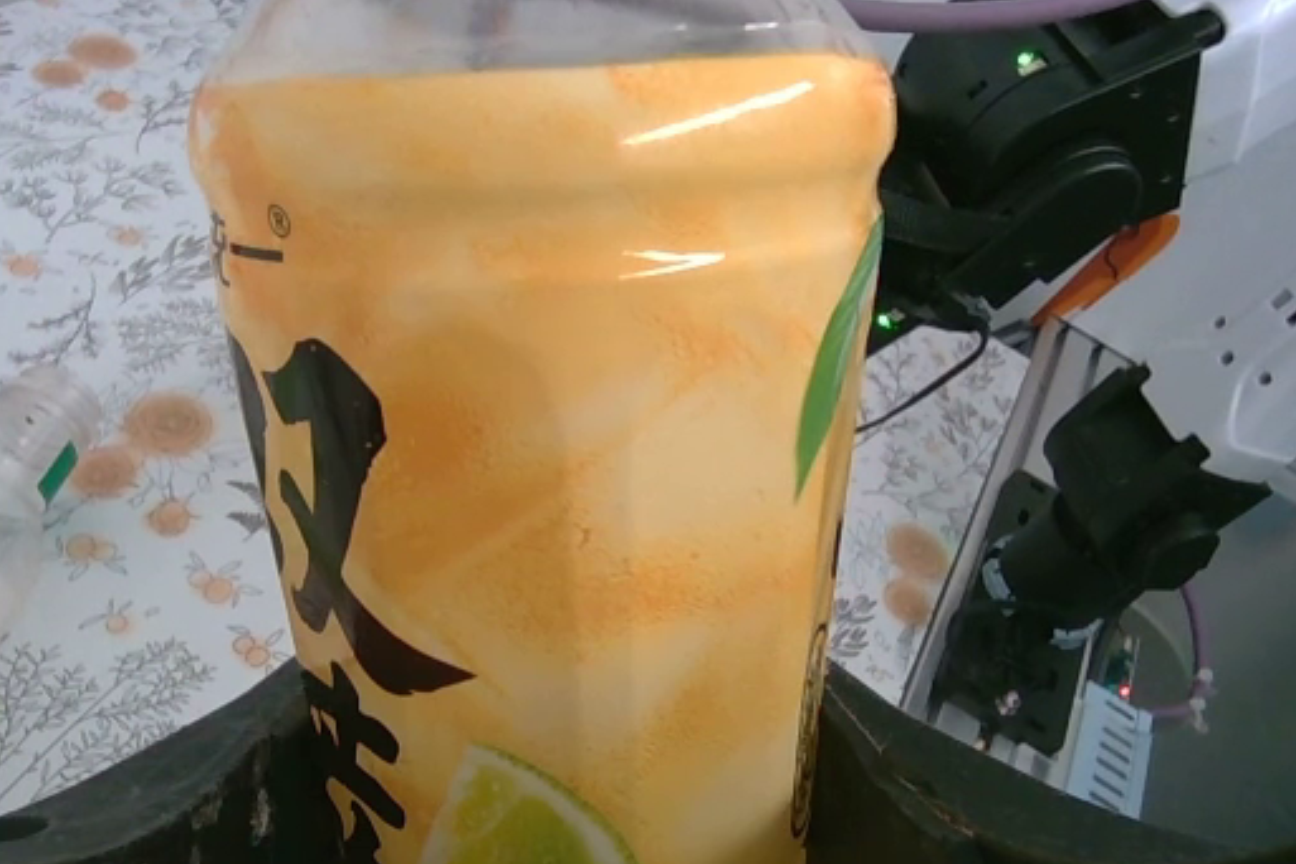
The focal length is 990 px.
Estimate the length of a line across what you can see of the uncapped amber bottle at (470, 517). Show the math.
Physical size ≈ 5.3 cm
Opposite edges: (269, 517), (840, 517)
Size in pixels = 840 − 269 = 571 px
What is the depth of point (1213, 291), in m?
0.711
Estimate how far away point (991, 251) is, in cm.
28.3
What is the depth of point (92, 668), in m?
0.395
